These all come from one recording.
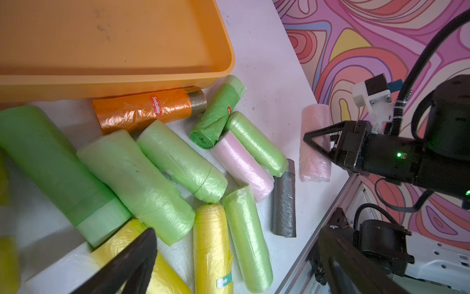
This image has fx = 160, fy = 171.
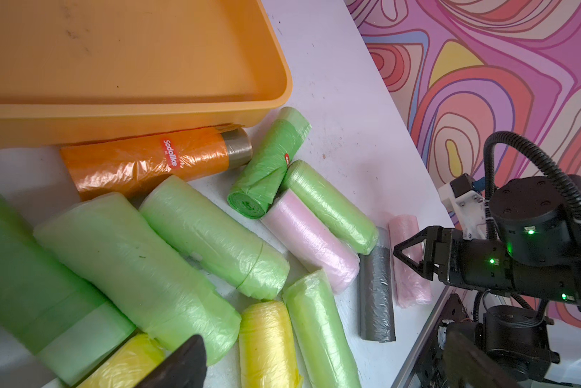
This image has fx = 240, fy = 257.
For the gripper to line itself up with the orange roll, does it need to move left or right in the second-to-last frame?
Left
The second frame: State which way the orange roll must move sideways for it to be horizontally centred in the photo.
Right
